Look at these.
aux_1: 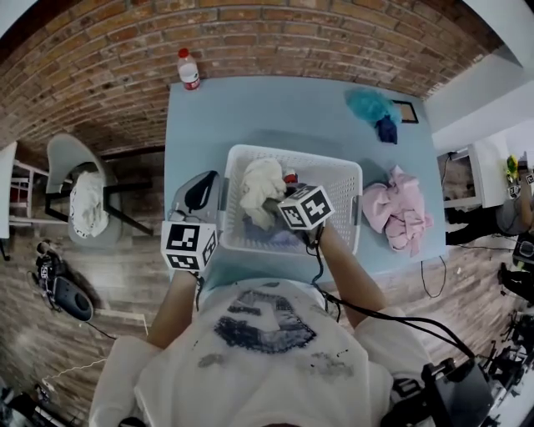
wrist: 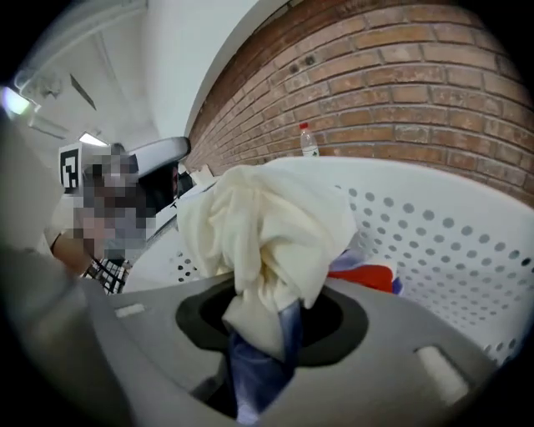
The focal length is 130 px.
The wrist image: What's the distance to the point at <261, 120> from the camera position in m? About 0.599 meters.
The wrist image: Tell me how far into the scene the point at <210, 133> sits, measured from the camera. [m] Estimated at 1.038 meters.
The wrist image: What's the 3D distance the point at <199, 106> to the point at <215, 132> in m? Somewhere around 0.262 meters.
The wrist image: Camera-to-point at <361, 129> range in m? Maybe 0.331 meters.
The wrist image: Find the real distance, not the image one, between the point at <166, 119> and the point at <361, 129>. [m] The distance is about 2.102 meters.
